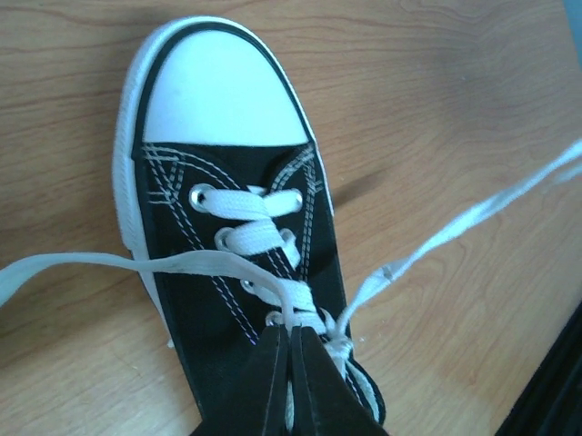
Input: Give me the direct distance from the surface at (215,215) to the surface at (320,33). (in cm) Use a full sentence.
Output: The Euclidean distance from the surface at (215,215) to the surface at (320,33) measures 14.7 cm.
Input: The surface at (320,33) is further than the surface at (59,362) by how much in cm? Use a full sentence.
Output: The additional distance from the camera to the surface at (320,33), beyond the surface at (59,362), is 8.4 cm.
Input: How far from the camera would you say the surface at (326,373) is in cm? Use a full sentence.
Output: The estimated depth of the surface at (326,373) from the camera is 6.9 cm.
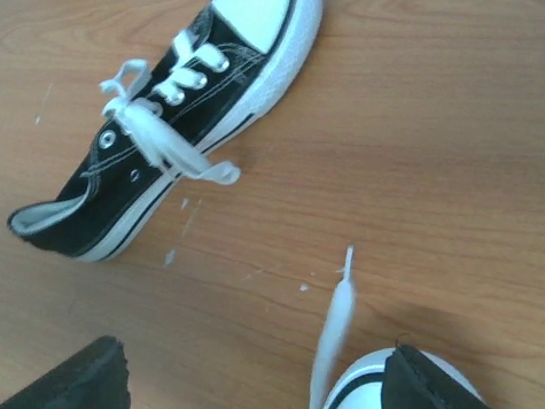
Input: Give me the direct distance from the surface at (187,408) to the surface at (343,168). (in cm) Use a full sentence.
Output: The Euclidean distance from the surface at (187,408) to the surface at (343,168) measures 17.5 cm.
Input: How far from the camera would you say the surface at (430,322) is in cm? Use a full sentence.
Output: The estimated depth of the surface at (430,322) from the camera is 22.5 cm.
